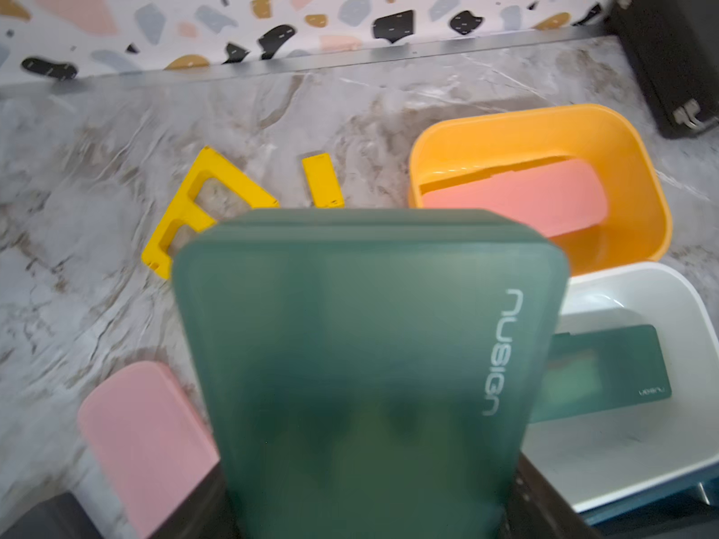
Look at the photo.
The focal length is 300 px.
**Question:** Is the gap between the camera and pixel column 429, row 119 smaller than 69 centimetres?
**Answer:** yep

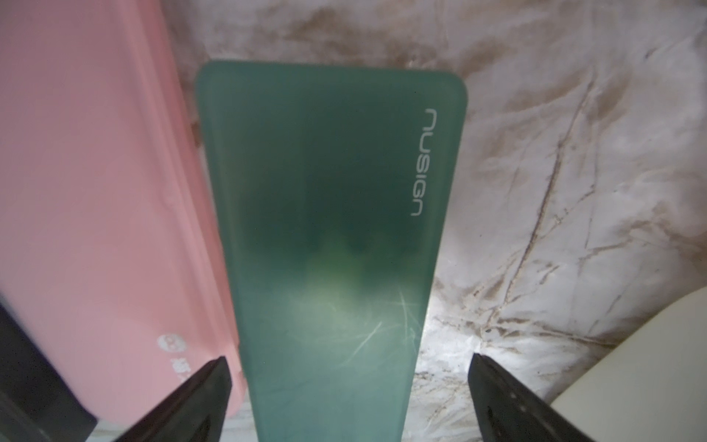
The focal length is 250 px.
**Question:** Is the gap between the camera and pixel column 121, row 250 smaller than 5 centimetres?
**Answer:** nope

